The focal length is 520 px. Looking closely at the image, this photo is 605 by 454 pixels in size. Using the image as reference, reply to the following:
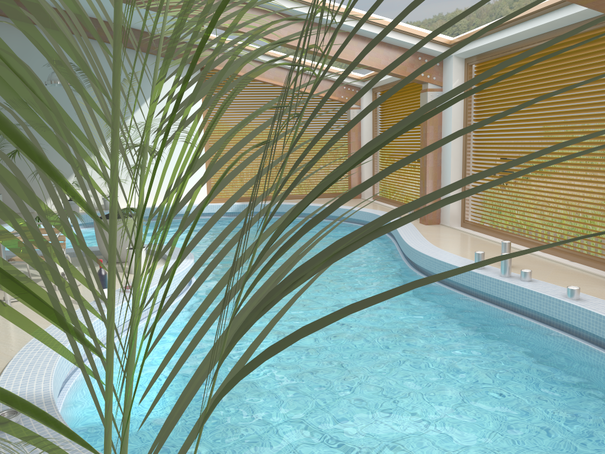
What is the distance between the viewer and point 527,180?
8039mm

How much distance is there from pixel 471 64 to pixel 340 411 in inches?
286

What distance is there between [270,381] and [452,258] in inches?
139

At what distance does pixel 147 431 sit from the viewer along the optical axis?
3.51 metres

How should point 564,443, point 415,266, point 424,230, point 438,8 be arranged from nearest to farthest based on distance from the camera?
point 564,443 → point 415,266 → point 424,230 → point 438,8

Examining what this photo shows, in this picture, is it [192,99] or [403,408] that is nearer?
[192,99]

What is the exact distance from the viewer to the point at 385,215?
0.80 ft

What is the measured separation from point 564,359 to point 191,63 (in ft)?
16.0

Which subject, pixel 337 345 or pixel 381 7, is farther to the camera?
pixel 381 7

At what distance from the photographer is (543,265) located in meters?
6.69

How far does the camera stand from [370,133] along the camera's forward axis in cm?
1431

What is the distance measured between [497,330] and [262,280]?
3.28 metres

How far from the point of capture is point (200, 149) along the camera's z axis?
386 millimetres

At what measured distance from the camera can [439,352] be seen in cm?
469

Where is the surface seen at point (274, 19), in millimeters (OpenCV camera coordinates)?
(-476, -3510, 8882)

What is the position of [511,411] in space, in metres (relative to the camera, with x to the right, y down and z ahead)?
(1.45, 1.28, 3.65)

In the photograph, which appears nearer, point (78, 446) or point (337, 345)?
point (78, 446)

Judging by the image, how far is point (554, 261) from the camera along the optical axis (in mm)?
6828

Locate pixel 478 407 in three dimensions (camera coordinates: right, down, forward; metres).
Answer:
(1.24, 1.28, 3.71)

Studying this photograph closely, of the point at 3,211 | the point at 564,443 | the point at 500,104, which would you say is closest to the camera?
the point at 3,211

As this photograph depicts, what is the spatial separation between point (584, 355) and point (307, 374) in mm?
2408

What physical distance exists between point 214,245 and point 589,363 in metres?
4.56

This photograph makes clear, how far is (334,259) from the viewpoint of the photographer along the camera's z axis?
0.26 meters
